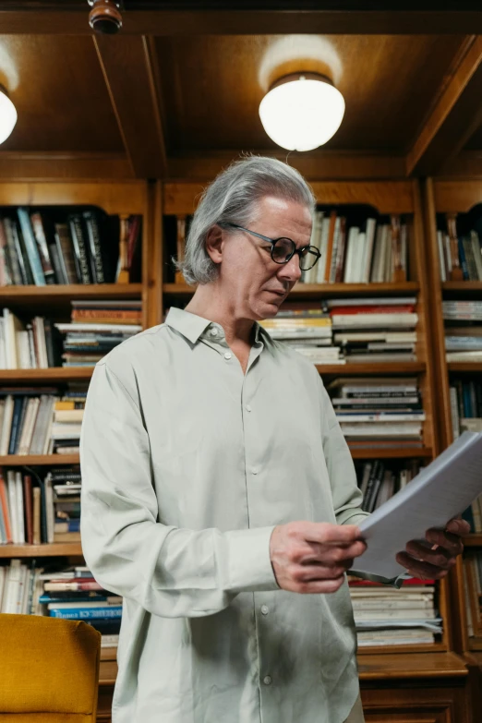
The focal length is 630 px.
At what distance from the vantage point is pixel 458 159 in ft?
7.70

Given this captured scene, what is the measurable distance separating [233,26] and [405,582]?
175cm

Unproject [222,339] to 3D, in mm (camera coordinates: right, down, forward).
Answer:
(-33, -41, 1158)

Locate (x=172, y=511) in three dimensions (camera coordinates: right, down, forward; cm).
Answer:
(-11, 23, 98)

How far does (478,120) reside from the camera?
197cm

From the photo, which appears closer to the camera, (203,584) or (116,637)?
(203,584)

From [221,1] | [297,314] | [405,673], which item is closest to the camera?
[221,1]

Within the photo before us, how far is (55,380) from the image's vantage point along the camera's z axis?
2254 millimetres

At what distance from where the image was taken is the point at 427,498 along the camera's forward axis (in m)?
0.79

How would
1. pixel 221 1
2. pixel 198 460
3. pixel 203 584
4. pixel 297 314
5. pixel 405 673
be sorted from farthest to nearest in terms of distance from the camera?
pixel 297 314
pixel 405 673
pixel 221 1
pixel 198 460
pixel 203 584

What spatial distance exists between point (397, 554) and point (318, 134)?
4.75 ft

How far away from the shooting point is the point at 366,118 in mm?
2184

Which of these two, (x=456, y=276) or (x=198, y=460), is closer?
(x=198, y=460)

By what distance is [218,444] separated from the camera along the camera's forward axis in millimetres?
1018

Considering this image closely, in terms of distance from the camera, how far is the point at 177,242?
7.55 feet

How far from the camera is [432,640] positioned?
2.05 metres

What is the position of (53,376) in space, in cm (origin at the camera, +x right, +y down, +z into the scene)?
(-65, 5, 217)

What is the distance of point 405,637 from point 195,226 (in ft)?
5.06

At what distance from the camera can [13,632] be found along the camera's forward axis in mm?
1143

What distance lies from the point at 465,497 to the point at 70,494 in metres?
1.58

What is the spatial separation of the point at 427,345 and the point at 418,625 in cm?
94

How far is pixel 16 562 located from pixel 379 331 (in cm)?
150

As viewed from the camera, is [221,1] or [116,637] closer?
[221,1]
